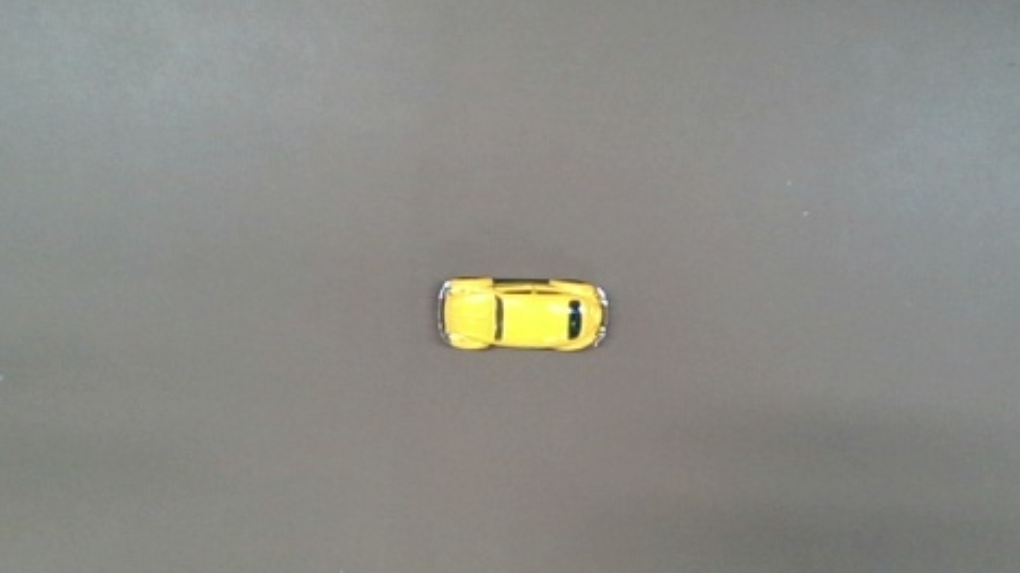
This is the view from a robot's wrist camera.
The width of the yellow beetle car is four centimetres.
